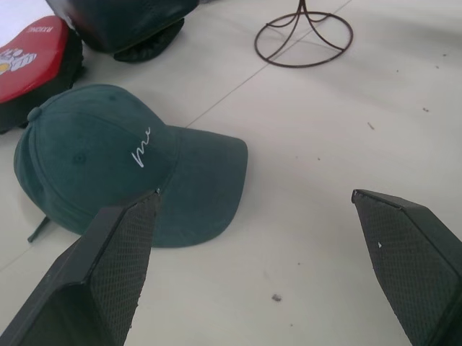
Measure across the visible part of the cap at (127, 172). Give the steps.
Actual size ≈ 21.5 cm
Opposite edges: (26, 129), (232, 218)
Size in the image = sqrt((232 - 26)^2 + (218 - 129)^2) = 224 px
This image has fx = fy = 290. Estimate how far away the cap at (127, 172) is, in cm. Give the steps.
Distance = focal length * actual size / size in the image = 290 * 21.5 / 224 = 27.8 cm
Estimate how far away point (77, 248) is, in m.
0.07
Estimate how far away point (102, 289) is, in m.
0.06
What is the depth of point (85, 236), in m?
0.07
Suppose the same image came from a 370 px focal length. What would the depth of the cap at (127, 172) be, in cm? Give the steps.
Distance = focal length * actual size / size in the image = 370 * 21.5 / 224 = 35.5 cm
